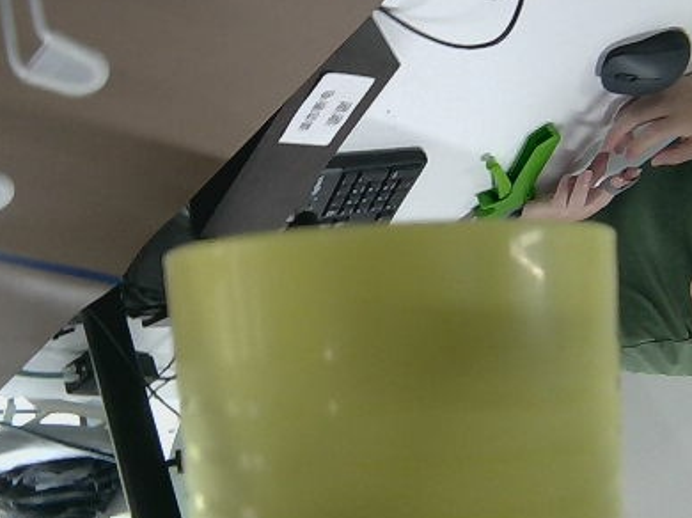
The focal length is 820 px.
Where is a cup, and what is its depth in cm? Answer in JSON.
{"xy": [401, 391], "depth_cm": 11.0}
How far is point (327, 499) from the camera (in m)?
0.11
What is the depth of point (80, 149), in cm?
53.1
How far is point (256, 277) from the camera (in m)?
0.12
